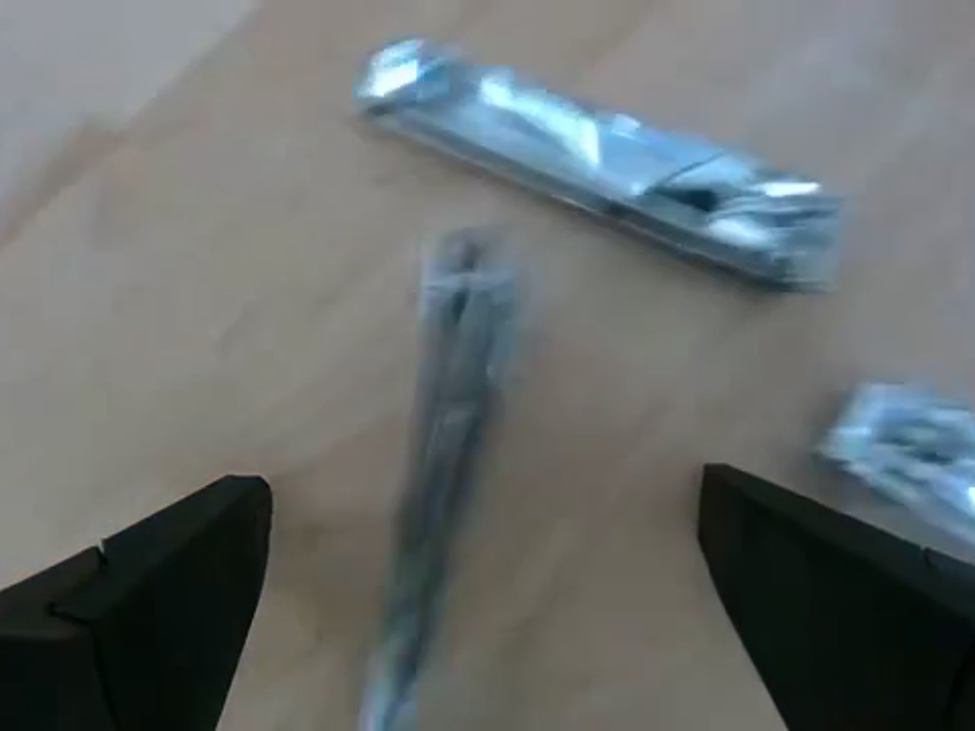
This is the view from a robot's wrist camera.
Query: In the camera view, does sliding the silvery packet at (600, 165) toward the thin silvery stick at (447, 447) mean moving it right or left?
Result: left
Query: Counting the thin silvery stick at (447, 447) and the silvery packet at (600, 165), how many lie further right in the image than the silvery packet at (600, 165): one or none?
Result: none
